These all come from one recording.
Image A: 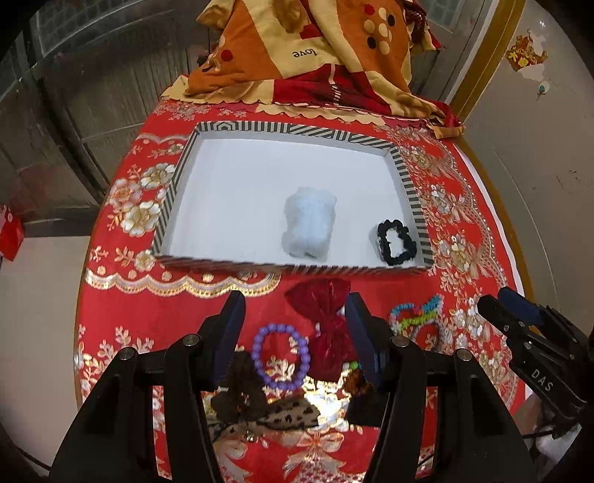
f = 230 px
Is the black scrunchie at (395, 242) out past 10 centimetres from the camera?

yep

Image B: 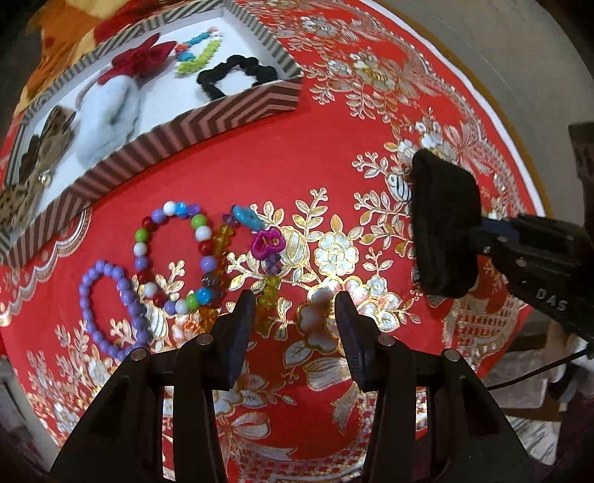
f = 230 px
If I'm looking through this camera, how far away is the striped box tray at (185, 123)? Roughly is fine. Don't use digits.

twelve centimetres

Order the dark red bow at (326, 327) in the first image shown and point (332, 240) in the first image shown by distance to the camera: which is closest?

the dark red bow at (326, 327) in the first image shown

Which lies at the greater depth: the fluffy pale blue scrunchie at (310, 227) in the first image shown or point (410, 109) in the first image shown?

point (410, 109) in the first image shown

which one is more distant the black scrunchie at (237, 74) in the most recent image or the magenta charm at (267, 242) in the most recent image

the black scrunchie

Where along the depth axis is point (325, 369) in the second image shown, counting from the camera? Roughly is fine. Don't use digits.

thirteen centimetres

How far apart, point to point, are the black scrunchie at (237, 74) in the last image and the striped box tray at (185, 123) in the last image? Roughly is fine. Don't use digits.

nine centimetres

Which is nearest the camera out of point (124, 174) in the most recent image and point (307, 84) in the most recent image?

point (124, 174) in the most recent image

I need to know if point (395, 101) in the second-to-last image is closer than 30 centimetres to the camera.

nope

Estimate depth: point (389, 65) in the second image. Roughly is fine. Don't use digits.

nineteen centimetres

